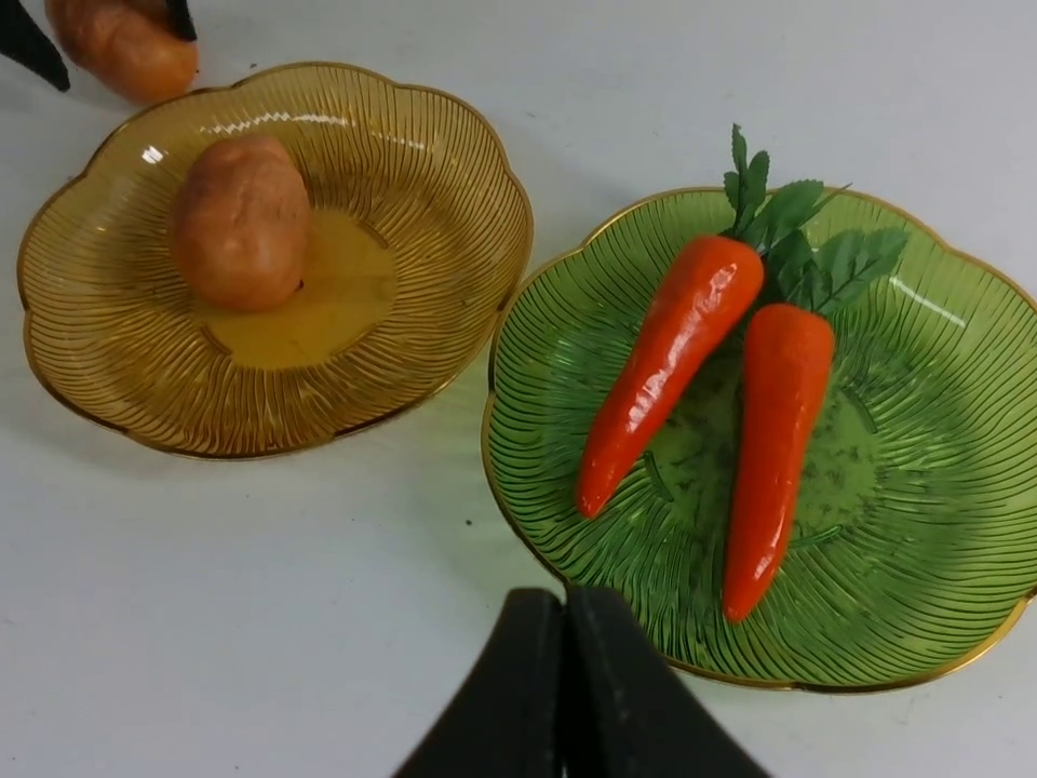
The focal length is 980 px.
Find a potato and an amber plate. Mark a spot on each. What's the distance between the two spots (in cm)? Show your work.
Potato: at (243, 212), depth: about 47.4 cm
Amber plate: at (219, 385), depth: about 48.3 cm
Gap across the image: about 8.4 cm
Depth gap = 48.3 - 47.4 = 0.9 cm
Straight-line distance = sqrt(gap across the image^2 + depth gap^2) = sqrt(8.4^2 + 0.9^2) = 8.4 cm
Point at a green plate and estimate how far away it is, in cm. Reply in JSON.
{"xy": [948, 473], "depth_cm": 44.4}
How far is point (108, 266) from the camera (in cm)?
51.9
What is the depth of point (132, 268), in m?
0.522
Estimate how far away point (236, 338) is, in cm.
50.0
